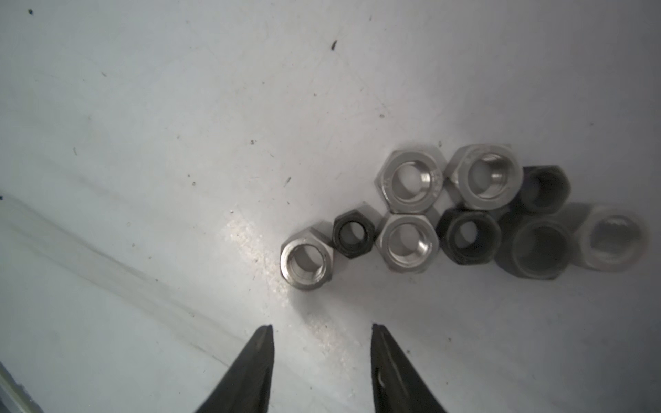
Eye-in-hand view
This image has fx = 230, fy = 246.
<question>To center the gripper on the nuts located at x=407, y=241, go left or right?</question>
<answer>right</answer>
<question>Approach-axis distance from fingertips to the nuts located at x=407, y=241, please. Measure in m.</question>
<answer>0.025 metres</answer>
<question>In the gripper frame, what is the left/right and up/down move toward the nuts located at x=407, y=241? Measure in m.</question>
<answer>right 0.036 metres / up 0.028 metres</answer>
